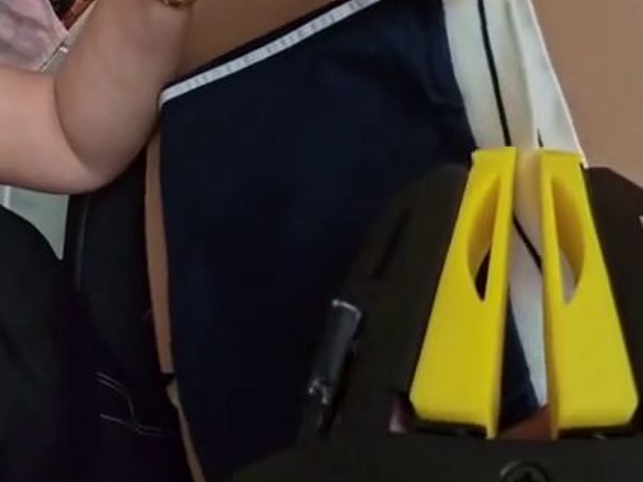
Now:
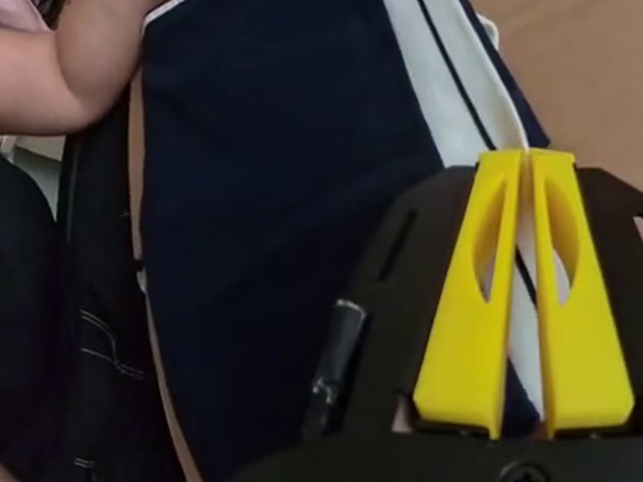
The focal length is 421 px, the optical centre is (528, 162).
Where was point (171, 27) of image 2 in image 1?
[191, 108]
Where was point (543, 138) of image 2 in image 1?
out of view
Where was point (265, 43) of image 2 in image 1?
[321, 195]
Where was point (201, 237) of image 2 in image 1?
[247, 424]
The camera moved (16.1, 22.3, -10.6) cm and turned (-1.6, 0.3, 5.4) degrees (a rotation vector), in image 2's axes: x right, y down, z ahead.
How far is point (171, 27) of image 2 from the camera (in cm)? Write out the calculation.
Match in image 1: (191, 108)
Lens distortion: too large to triangulate
Depth by eye ≈ 60.8 cm
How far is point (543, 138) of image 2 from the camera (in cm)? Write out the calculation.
Match in image 1: out of view, so can't triangulate
Depth by eye ≈ 42.8 cm
